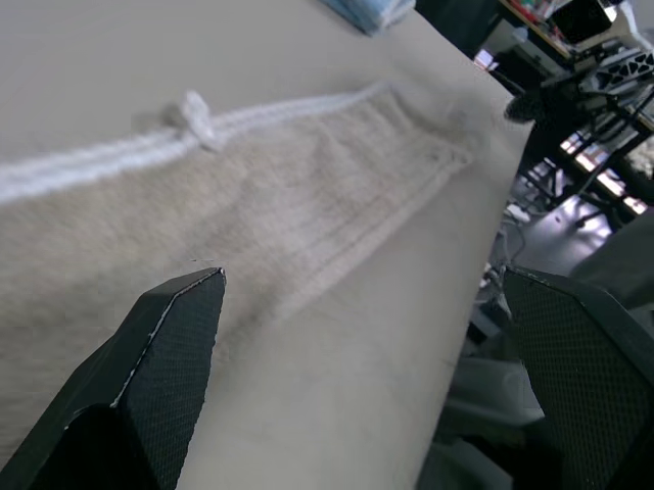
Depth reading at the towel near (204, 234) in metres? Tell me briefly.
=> Maybe 0.169 m.
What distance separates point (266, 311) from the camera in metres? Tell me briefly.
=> Looks like 0.166 m.
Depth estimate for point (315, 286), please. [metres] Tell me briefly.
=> The camera is 0.189 m from point (315, 286).
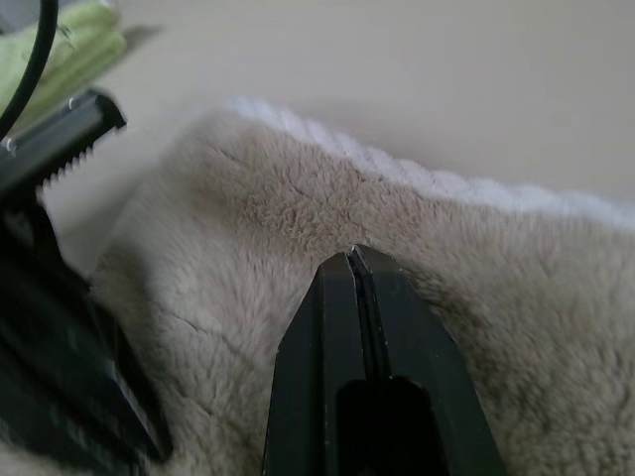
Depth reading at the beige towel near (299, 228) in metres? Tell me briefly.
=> Maybe 0.108 m.
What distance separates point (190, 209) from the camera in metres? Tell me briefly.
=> Looks like 0.122 m.
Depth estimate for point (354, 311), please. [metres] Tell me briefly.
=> The camera is 0.069 m from point (354, 311).
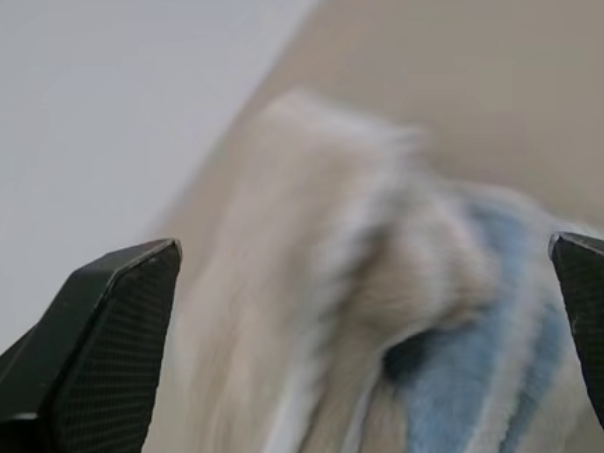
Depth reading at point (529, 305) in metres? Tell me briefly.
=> Maybe 0.151 m.
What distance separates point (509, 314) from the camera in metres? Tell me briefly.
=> Looks like 0.152 m.
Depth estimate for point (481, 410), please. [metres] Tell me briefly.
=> The camera is 0.151 m from point (481, 410).
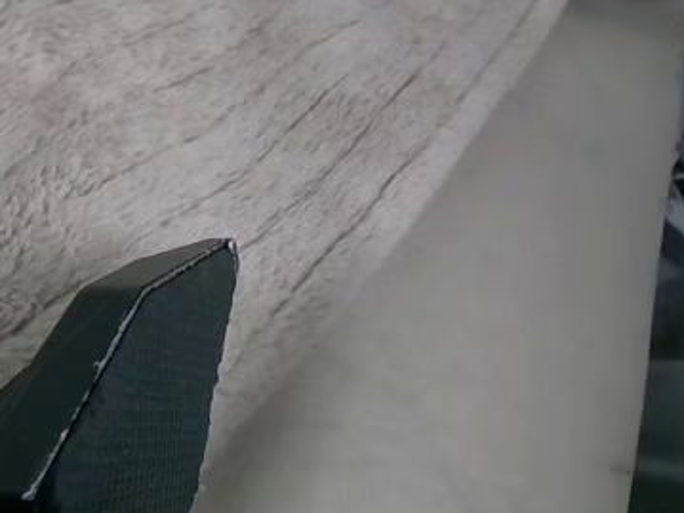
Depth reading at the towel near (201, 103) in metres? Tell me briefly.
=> Maybe 0.156 m.
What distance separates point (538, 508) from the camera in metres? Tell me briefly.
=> Looks like 0.153 m.
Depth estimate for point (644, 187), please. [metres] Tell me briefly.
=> The camera is 0.233 m from point (644, 187).
